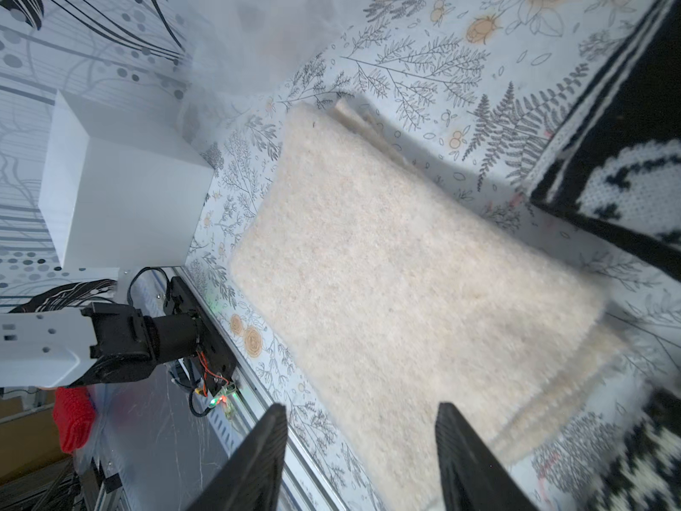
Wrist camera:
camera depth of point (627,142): 0.142 m
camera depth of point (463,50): 0.231 m
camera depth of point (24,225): 0.531 m
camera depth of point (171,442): 0.525 m
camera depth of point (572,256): 0.186 m
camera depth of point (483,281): 0.180 m
